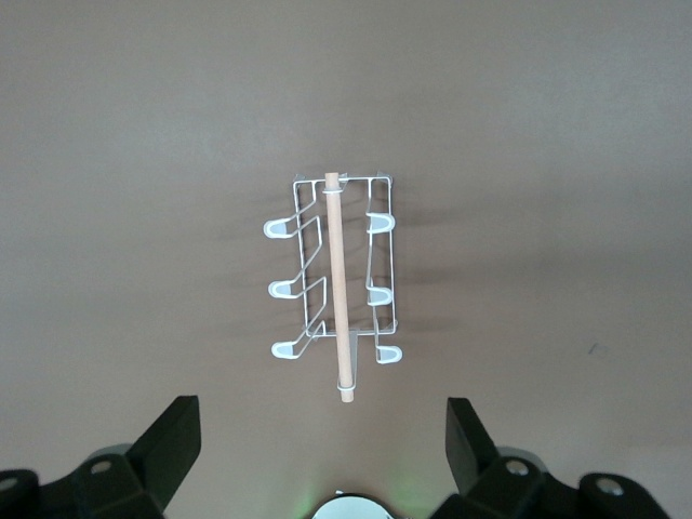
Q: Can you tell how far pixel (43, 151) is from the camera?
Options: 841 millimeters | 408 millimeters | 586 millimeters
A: 586 millimeters
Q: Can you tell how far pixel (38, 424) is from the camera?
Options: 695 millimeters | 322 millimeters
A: 695 millimeters
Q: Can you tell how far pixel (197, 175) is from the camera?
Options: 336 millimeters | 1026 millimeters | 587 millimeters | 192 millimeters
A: 587 millimeters
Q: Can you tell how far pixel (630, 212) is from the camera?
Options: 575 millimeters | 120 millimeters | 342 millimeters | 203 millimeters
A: 575 millimeters
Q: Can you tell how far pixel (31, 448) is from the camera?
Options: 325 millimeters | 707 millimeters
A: 707 millimeters
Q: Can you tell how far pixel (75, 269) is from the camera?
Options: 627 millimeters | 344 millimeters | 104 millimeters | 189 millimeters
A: 627 millimeters
